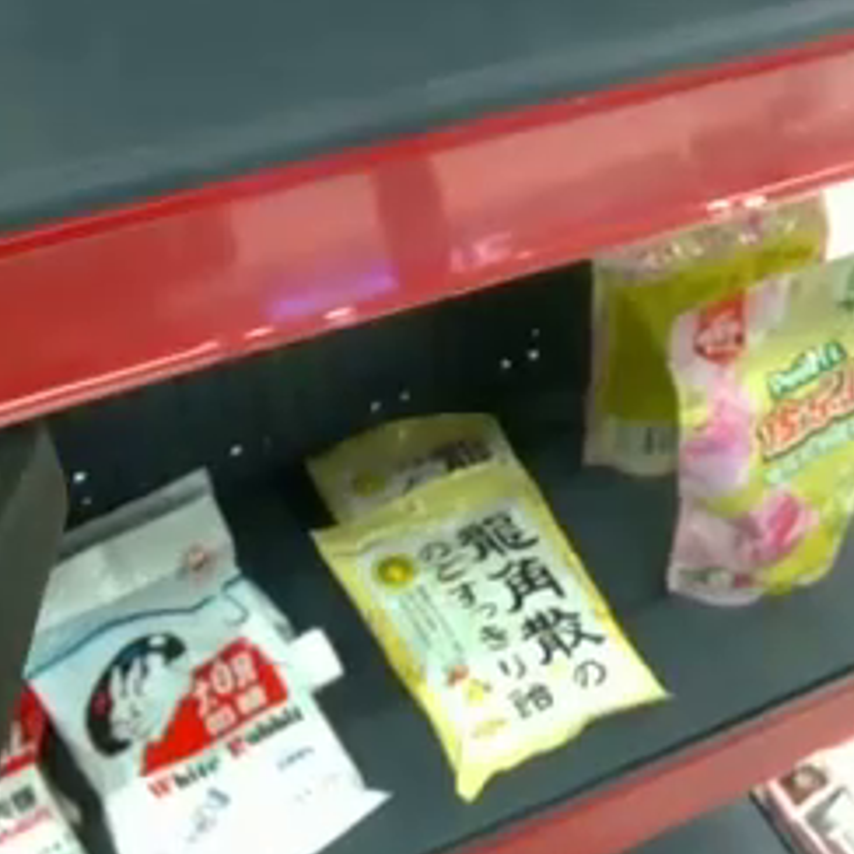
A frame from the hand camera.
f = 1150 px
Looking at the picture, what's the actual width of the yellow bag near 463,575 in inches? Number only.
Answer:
5.0
